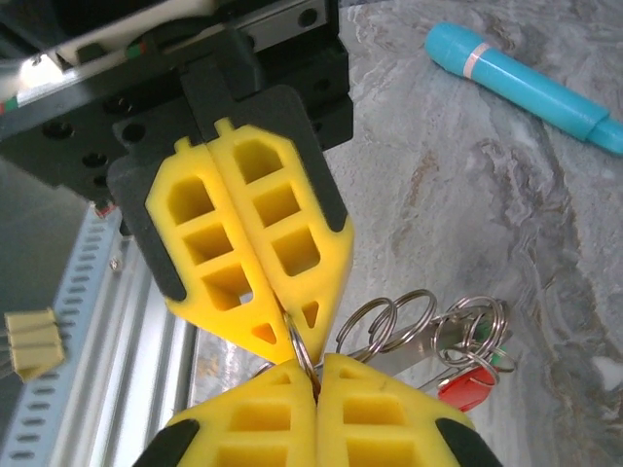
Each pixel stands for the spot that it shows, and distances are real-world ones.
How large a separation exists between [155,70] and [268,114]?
0.03 m

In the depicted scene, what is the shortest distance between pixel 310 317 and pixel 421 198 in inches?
10.83

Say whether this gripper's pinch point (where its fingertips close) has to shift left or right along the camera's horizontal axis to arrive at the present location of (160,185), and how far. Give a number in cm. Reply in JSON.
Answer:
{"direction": "left", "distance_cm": 3.9}

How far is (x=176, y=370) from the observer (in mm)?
293

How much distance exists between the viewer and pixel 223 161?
94 mm

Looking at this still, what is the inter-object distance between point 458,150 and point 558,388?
0.733 ft

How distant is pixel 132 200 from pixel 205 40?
0.151 feet

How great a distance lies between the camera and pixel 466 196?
343 mm

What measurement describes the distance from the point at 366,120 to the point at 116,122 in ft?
1.13

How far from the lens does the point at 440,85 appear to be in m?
0.43

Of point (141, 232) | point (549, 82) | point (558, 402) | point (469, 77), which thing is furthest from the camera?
point (469, 77)

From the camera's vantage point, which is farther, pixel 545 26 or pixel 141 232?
pixel 545 26

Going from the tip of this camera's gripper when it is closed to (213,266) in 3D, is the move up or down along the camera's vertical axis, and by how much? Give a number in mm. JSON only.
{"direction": "up", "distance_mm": 28}

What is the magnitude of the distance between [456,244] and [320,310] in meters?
0.25

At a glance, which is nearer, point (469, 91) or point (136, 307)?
point (136, 307)

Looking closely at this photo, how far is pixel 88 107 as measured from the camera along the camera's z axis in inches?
3.78

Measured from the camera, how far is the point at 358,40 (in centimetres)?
49.8

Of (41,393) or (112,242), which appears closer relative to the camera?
(41,393)

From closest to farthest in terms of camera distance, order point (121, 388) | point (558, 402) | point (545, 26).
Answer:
point (558, 402), point (121, 388), point (545, 26)

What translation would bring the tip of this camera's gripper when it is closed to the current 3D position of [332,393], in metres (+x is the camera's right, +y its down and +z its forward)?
(0.003, -0.005, -0.021)

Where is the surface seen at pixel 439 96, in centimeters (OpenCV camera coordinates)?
(14.0, -15.2, 41.9)

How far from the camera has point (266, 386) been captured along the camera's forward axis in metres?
0.08

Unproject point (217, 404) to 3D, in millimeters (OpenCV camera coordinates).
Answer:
(-17, 31, 69)

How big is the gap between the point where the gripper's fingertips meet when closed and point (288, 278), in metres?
0.03

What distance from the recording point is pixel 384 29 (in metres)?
0.50

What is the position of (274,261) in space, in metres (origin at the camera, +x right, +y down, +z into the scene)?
(-0.010, 0.007, 0.094)

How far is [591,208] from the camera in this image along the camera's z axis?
319mm
